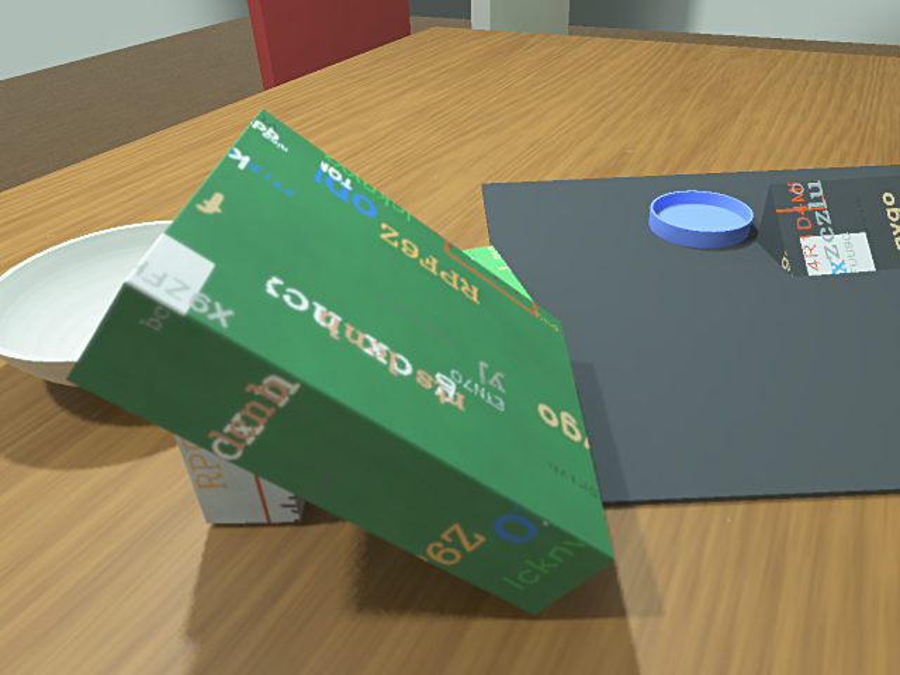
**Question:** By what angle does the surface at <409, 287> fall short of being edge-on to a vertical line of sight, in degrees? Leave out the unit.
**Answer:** 49

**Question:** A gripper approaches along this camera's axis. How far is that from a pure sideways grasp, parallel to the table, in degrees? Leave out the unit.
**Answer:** 35

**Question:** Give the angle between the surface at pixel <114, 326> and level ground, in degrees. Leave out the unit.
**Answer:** 90

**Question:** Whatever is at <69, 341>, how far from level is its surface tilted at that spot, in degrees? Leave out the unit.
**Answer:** 35

